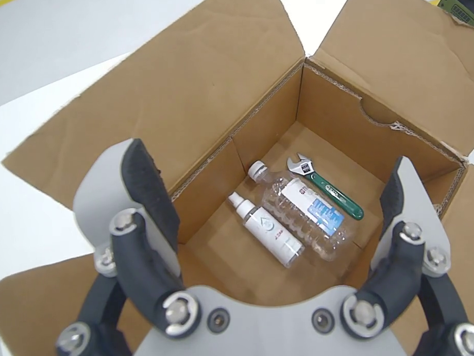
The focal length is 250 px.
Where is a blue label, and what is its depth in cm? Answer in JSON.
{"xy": [329, 219], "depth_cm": 32.4}
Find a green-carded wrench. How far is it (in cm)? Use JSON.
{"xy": [302, 167], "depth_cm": 36.1}
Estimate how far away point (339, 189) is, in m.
0.369
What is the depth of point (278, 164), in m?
0.385
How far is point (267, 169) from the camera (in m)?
0.359
